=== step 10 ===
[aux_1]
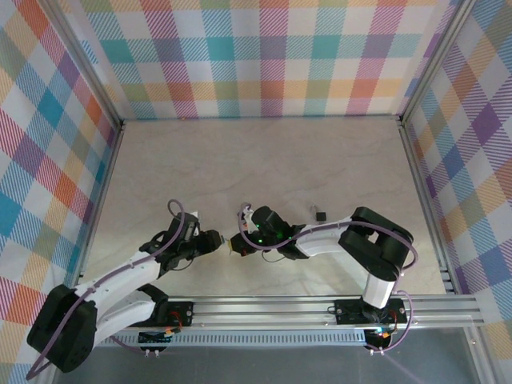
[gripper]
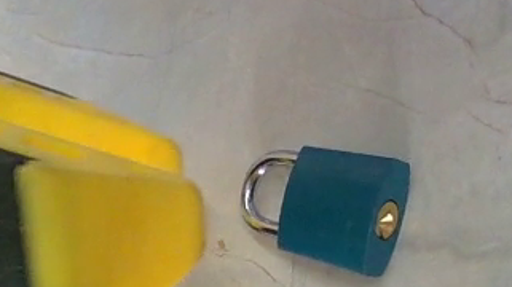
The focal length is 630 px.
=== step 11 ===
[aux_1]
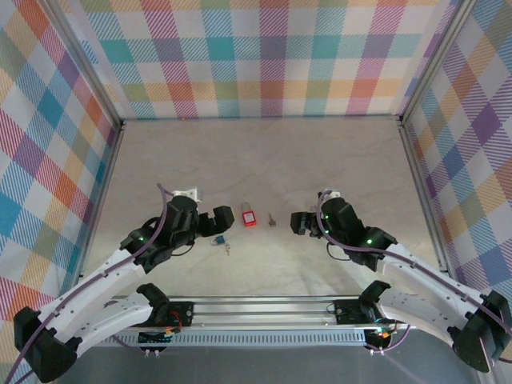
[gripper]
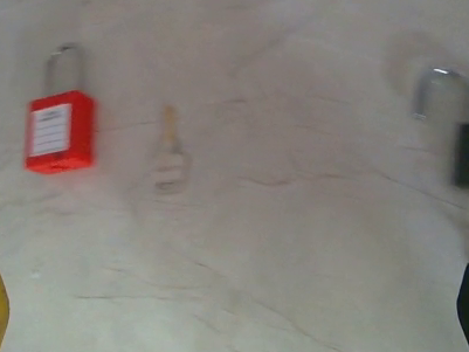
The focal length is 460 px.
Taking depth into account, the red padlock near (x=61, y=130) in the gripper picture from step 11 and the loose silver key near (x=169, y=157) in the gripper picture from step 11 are 69 millimeters apart.
